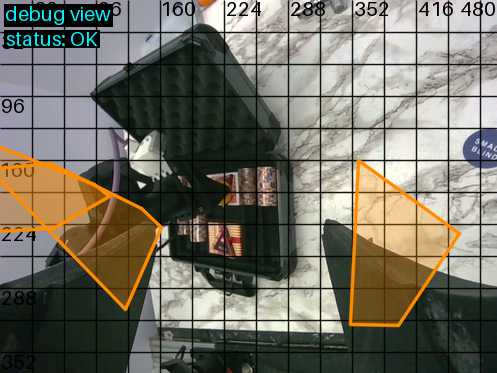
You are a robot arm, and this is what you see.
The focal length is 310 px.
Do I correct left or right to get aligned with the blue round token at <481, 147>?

right

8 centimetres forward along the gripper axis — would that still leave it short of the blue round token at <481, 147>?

yes

